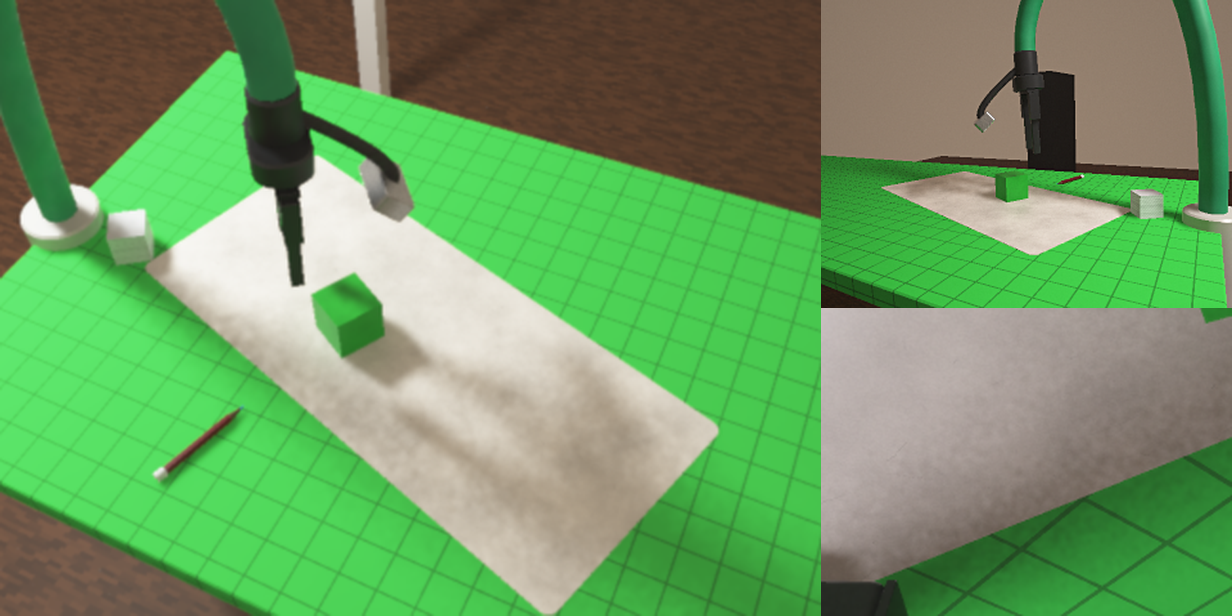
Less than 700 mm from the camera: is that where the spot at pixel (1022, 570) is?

Yep.

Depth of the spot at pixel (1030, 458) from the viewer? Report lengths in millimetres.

About 236 mm.

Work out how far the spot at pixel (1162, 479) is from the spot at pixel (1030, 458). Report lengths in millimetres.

About 43 mm.

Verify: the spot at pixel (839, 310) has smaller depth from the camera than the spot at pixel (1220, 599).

Yep.

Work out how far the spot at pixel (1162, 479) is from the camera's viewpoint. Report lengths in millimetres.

About 237 mm.

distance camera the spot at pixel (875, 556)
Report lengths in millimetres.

About 284 mm.

